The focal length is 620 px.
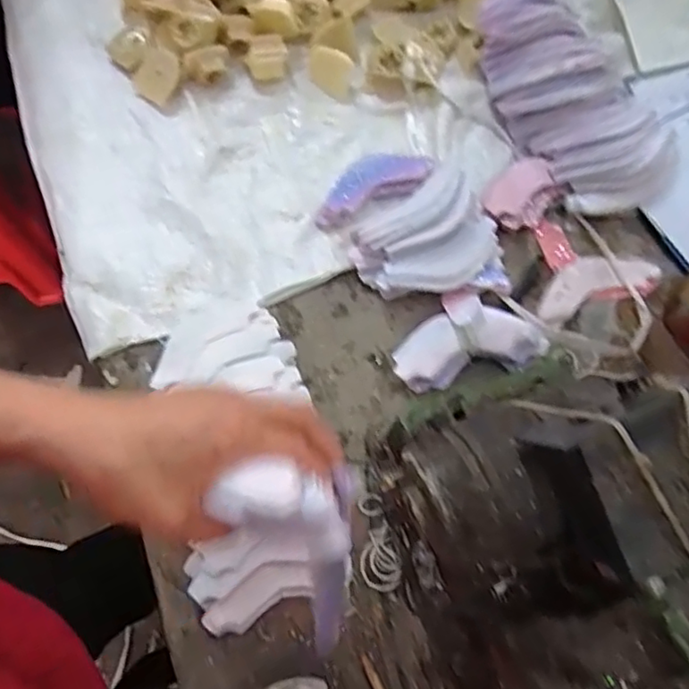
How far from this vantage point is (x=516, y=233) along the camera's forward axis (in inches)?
24.15

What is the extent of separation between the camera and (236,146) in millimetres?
629

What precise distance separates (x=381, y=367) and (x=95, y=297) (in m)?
0.269

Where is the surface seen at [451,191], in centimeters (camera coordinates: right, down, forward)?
(9.6, -13.7, 56.8)

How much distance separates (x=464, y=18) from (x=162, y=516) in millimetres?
633

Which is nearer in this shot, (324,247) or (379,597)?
(379,597)

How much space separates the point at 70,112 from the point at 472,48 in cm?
42.3

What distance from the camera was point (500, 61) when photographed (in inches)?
25.71

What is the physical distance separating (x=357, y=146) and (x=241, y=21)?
17.6 centimetres

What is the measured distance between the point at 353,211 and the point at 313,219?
1.55 inches

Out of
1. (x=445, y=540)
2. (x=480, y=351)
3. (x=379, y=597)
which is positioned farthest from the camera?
(x=480, y=351)

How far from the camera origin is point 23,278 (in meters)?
1.176

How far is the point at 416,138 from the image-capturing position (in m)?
0.651

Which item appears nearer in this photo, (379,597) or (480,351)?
(379,597)

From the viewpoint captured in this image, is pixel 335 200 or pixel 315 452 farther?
pixel 335 200

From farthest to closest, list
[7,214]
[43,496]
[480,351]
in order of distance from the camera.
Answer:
[43,496] → [7,214] → [480,351]

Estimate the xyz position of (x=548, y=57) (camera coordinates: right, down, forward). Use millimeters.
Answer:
(201, -282, 634)

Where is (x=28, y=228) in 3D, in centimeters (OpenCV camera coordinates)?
(-55.4, -20.3, 107.9)

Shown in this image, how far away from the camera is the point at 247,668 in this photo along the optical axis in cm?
46.7

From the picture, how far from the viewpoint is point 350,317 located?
22.80 inches

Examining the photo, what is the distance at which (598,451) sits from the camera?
1.049ft

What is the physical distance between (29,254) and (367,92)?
0.765 meters

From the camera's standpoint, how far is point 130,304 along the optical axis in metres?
0.560
